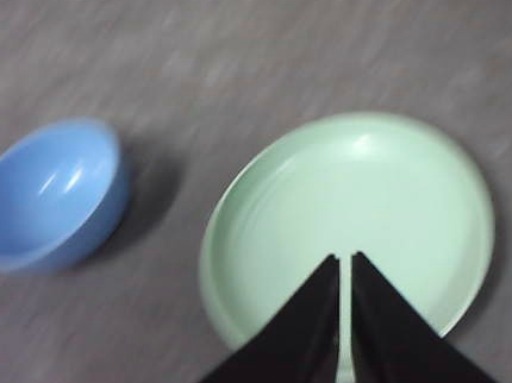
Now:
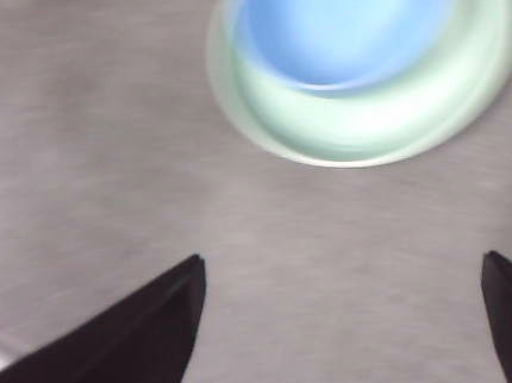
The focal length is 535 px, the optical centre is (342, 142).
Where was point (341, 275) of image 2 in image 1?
out of view
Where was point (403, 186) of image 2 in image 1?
out of view
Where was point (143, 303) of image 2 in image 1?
on the gripper
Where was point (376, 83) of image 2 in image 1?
hidden
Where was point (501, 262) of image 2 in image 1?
on the gripper
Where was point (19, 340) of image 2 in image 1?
out of view
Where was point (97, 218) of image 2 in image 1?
out of view
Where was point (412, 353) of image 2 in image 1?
out of view
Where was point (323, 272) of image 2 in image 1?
out of view
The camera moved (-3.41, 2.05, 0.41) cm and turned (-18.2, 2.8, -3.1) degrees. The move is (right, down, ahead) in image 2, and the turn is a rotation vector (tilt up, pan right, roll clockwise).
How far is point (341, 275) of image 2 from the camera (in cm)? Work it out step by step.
In image 1: out of view, so can't triangulate
Depth ≈ 32.9 cm
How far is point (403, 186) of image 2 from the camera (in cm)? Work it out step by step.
In image 1: out of view, so can't triangulate
Depth ≈ 34.2 cm
